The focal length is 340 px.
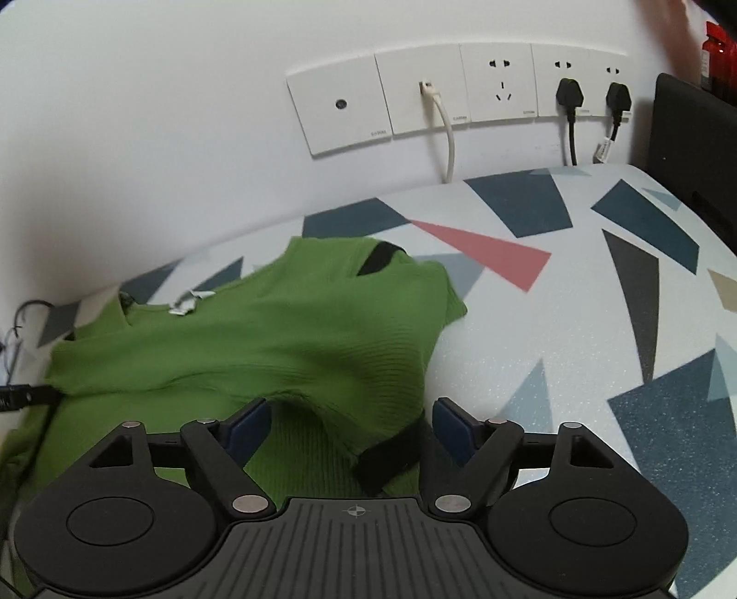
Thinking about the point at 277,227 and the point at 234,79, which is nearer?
the point at 234,79

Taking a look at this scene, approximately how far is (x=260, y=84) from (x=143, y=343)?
0.258 m

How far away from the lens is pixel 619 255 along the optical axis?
22.4 cm

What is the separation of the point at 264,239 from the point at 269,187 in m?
0.058

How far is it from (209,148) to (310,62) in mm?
136

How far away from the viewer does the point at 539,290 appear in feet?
0.735

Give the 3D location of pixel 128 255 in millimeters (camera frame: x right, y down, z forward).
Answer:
(-293, -91, 384)

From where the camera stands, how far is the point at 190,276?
351mm

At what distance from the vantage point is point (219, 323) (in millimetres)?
225

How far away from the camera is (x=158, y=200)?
0.340 m

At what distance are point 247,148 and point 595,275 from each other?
0.343 meters

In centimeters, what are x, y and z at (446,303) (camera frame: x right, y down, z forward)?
(6.2, -1.3, 22.1)

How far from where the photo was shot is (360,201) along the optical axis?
0.362 m

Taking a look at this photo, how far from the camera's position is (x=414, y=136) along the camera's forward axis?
320 millimetres

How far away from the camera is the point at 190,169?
321 mm

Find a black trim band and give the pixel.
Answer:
(392,455)

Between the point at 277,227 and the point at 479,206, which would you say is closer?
the point at 479,206

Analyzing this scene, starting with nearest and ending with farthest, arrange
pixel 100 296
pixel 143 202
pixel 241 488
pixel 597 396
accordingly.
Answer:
1. pixel 241 488
2. pixel 597 396
3. pixel 143 202
4. pixel 100 296
